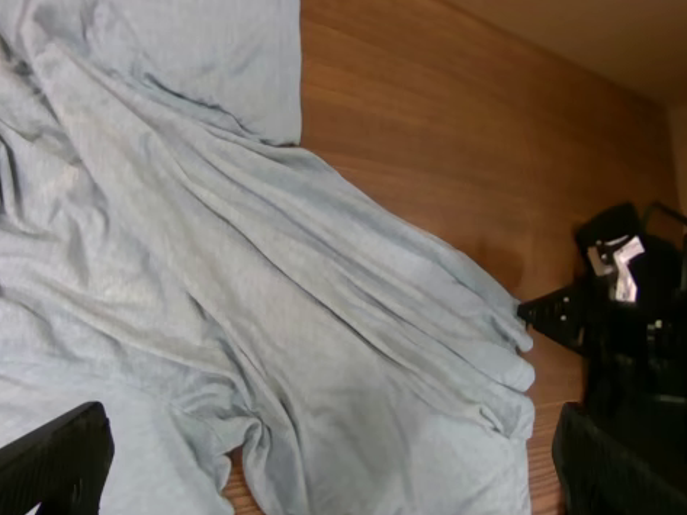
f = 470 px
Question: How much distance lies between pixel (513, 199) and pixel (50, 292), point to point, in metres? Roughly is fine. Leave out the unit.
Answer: 0.52

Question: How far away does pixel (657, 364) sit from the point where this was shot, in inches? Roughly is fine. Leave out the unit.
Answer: 18

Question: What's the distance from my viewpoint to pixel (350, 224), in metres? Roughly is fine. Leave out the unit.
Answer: 0.46

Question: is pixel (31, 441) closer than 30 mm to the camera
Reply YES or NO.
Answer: NO

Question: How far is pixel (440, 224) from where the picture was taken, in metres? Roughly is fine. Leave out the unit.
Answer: 0.53

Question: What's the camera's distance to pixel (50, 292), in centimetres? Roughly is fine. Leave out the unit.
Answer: 31

